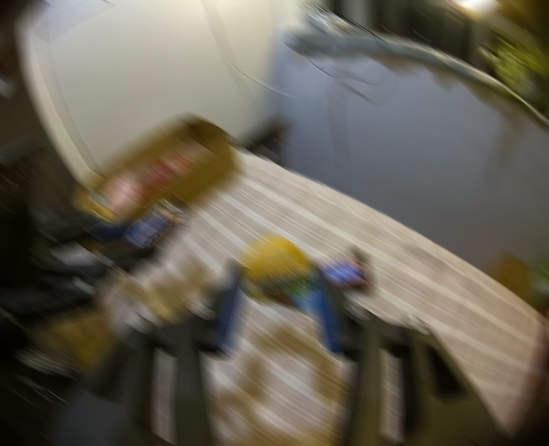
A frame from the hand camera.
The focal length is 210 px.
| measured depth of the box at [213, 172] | 27.5 cm. |
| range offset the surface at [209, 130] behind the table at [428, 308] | 17.1 cm. |
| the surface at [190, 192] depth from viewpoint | 26.6 cm. |
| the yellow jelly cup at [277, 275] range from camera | 10.8 cm. |
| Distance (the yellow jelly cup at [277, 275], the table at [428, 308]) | 17.3 cm. |
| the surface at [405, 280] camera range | 18.3 cm. |
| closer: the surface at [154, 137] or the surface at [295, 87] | The surface at [154, 137]. |
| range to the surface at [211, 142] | 34.9 cm. |
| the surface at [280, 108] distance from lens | 67.0 cm. |
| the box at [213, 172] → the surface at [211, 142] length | 10.7 cm. |
